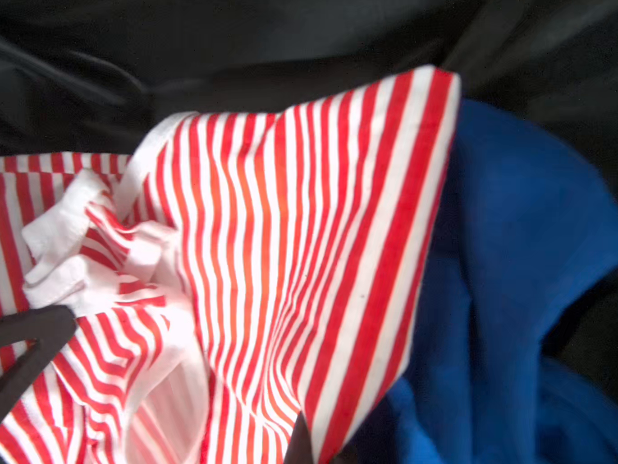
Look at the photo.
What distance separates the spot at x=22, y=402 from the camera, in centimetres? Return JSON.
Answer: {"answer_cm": 15.9}
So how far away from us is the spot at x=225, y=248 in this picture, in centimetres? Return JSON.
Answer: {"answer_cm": 13.5}
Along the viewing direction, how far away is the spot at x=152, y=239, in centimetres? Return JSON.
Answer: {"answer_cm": 14.3}
